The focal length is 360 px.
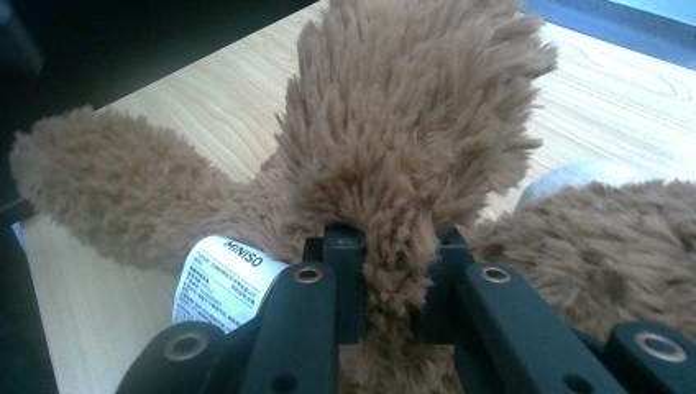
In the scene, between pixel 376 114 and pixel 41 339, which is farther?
pixel 41 339

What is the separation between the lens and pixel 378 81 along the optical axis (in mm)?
85

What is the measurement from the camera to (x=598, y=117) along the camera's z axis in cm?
33.3

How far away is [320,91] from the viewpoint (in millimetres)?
90

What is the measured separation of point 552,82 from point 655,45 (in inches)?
54.43

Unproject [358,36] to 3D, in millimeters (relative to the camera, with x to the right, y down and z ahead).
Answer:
(3, -39, 87)

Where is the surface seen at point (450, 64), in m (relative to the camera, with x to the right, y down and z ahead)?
(0.023, -0.030, 0.081)

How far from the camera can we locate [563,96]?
1.169ft

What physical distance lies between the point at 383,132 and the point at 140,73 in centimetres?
51.7

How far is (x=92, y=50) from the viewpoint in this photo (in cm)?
44.3

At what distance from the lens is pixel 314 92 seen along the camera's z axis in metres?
0.090

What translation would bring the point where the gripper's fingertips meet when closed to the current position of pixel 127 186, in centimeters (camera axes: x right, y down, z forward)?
(-11.3, -1.1, 5.6)

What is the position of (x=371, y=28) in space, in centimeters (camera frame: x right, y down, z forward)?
(0.6, -4.1, 8.6)

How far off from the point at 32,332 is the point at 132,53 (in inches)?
14.14

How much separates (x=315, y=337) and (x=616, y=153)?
1.150 ft

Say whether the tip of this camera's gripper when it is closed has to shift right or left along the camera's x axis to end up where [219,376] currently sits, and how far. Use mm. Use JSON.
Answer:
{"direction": "left", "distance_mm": 28}

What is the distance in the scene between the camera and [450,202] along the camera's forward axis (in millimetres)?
84

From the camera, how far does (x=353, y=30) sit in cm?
8.7

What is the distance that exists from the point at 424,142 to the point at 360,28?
33mm

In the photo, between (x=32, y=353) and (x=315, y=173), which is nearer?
(x=315, y=173)

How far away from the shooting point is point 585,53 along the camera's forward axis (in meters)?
0.392

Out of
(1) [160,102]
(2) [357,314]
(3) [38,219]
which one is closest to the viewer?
(2) [357,314]

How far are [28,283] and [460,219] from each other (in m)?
0.376

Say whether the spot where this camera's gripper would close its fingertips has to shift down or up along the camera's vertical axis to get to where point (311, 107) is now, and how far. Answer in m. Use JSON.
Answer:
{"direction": "up", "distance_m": 0.029}

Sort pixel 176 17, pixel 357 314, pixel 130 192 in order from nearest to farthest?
pixel 357 314, pixel 130 192, pixel 176 17

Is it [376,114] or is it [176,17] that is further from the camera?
[176,17]

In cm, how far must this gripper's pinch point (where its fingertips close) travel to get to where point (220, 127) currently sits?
32.3
